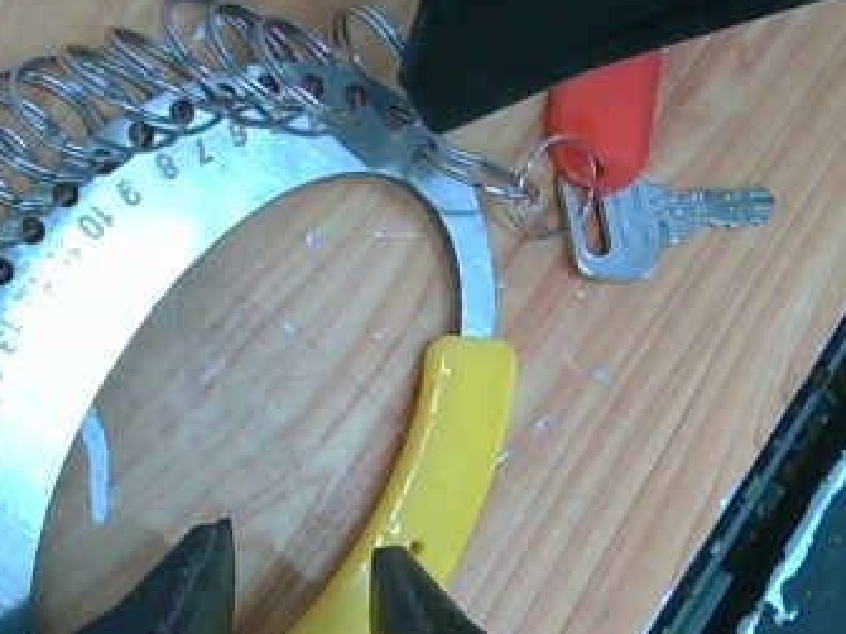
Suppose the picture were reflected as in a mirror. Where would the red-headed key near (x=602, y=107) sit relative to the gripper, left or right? left
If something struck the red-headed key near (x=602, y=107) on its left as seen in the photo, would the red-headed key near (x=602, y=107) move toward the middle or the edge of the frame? the edge
